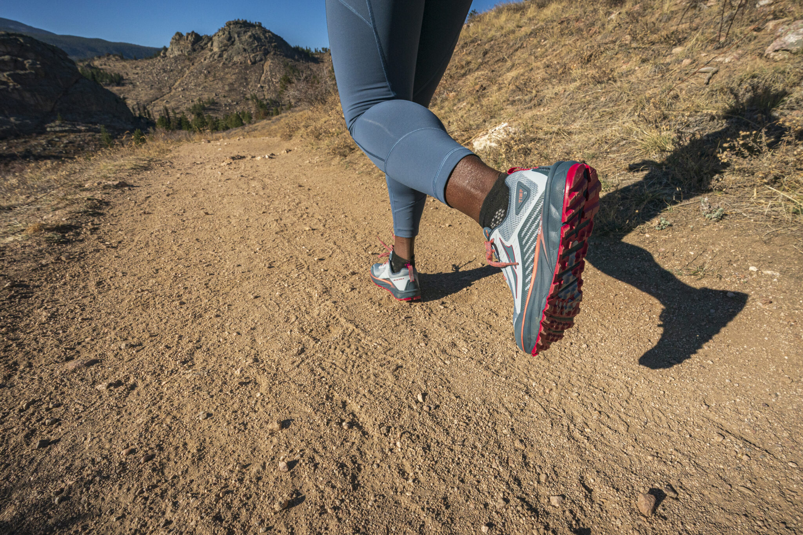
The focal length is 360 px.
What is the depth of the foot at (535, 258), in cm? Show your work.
Opposite edges: (562, 160), (527, 353)
Actual size parallel to the image plane ≈ 28.0 cm
Size in pixels = sqrt((562 - 527)^2 + (353 - 160)^2) = 196 px
Depth = focal length * actual size / size in pixels = 360 * 28.0 / 196 = 51.4 cm
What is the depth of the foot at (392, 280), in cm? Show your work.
Opposite edges: (373, 264), (420, 298)
Actual size parallel to the image plane ≈ 18.9 cm
Size in pixels = sqrt((420 - 373)^2 + (298 - 264)^2) = 58 px
Depth = focal length * actual size / size in pixels = 360 * 18.9 / 58 = 117.3 cm
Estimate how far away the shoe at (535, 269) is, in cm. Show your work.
Opposite edges: (563, 161), (528, 353)
Actual size parallel to the image plane ≈ 28.1 cm
Size in pixels = sqrt((563 - 528)^2 + (353 - 161)^2) = 195 px
Depth = focal length * actual size / size in pixels = 360 * 28.1 / 195 = 51.9 cm
